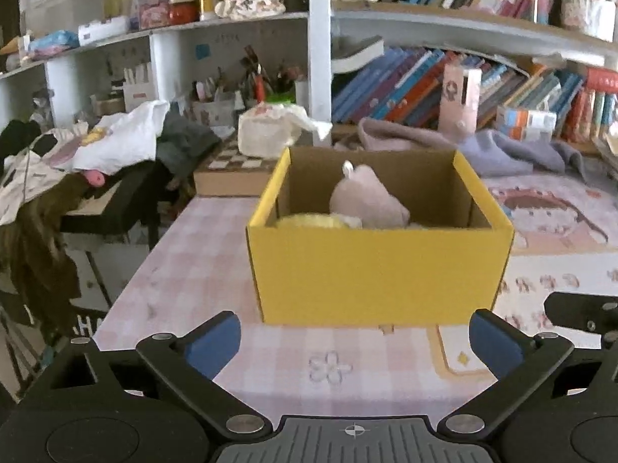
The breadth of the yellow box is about 0.234 meters.
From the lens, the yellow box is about 0.335 meters away.
